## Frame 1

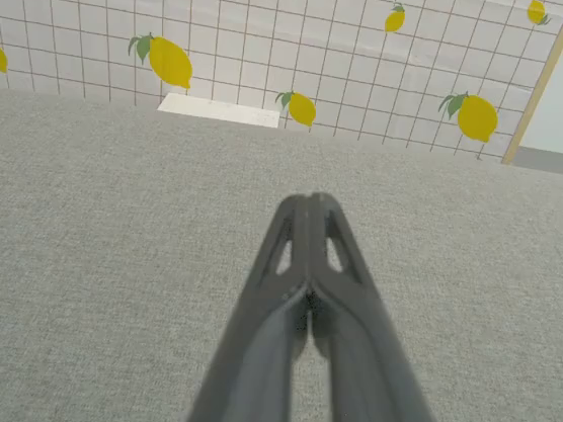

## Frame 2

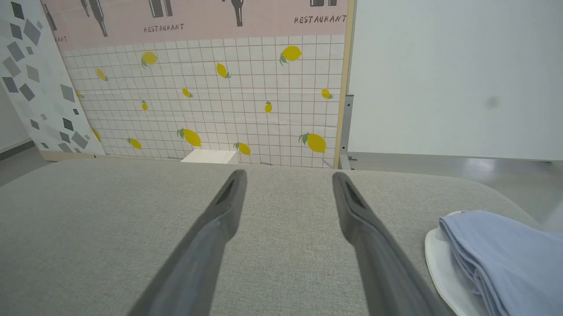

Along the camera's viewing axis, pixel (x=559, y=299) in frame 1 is 293 millimetres out.
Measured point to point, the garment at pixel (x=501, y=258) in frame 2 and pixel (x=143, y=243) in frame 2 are 410 millimetres apart.
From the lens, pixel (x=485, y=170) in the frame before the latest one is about 429 millimetres away.
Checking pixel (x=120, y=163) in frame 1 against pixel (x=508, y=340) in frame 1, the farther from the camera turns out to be pixel (x=120, y=163) in frame 1.
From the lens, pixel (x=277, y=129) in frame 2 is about 933 millimetres away.
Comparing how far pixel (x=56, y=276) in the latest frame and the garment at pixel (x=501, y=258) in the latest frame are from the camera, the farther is pixel (x=56, y=276) in the latest frame.
